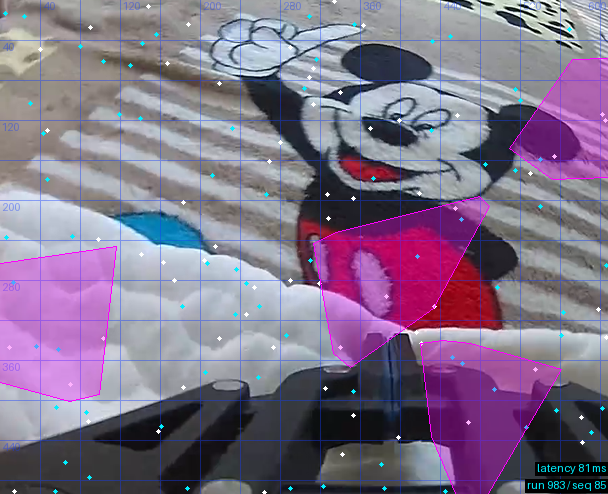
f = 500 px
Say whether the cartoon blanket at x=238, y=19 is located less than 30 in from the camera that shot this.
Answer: Yes.
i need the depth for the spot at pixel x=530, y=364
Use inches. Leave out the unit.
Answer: 5.3
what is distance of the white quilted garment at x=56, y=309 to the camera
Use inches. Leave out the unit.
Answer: 5.5
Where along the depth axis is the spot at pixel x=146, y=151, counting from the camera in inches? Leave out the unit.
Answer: 8.7
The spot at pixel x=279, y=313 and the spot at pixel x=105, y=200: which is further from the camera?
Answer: spot at pixel x=105, y=200
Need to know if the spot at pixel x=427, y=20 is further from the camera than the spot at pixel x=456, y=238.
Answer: Yes.
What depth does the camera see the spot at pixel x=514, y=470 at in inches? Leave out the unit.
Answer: 2.4
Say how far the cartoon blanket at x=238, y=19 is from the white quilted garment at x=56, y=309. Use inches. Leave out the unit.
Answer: 10.7
